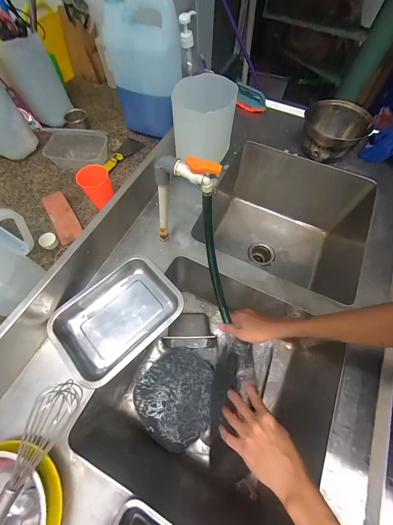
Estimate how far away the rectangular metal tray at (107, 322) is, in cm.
49.7
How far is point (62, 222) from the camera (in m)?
0.57
